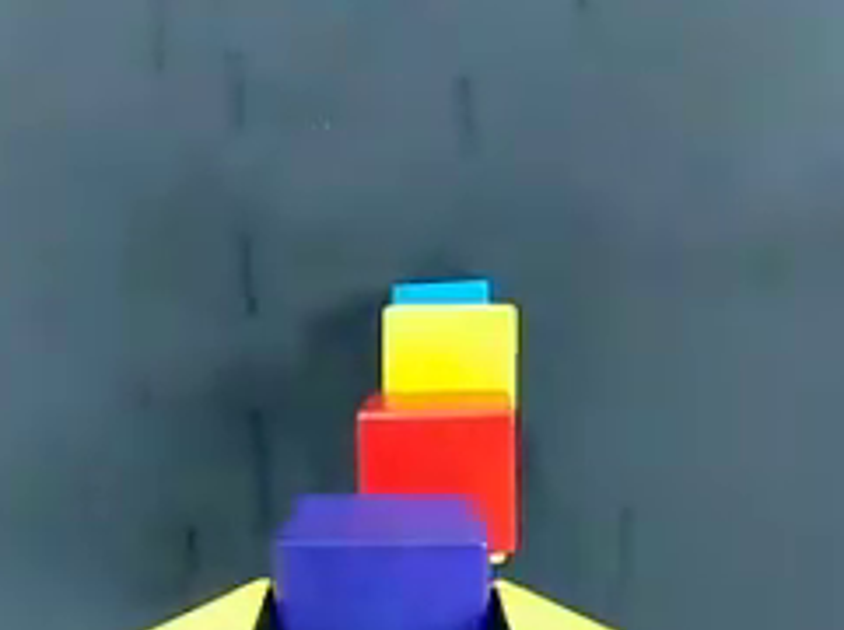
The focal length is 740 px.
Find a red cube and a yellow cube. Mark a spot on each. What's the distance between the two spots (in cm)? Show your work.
Red cube: at (429, 439), depth ≈ 14.0 cm
Yellow cube: at (436, 348), depth ≈ 16.9 cm
Offset across the image ≈ 1.7 cm
Depth offset = 16.9 - 14.0 = 2.9 cm
Straight-line distance = √(offset across the image² + depth offset²) = √(1.7² + 2.9²) = 3.4 cm
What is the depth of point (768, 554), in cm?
24.2
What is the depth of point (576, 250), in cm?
25.0
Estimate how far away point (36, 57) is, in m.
0.28
